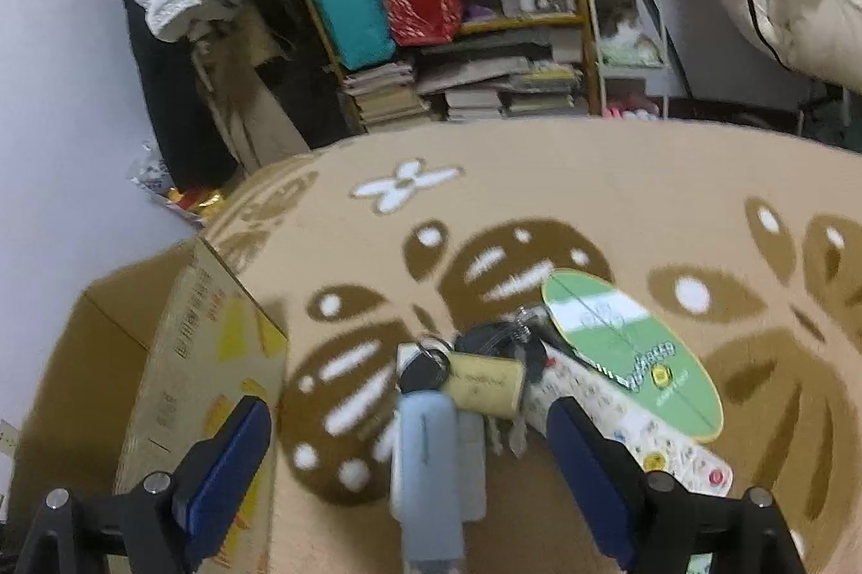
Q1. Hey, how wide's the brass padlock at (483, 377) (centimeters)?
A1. About 4.0cm across.

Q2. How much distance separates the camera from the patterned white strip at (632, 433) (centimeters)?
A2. The patterned white strip at (632, 433) sits about 16.1cm away.

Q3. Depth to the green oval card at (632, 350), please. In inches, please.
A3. That's 7.6in.

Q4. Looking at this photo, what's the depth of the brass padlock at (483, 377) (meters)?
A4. Approximately 0.200m.

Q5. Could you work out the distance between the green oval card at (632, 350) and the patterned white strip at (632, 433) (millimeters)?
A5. About 52mm.

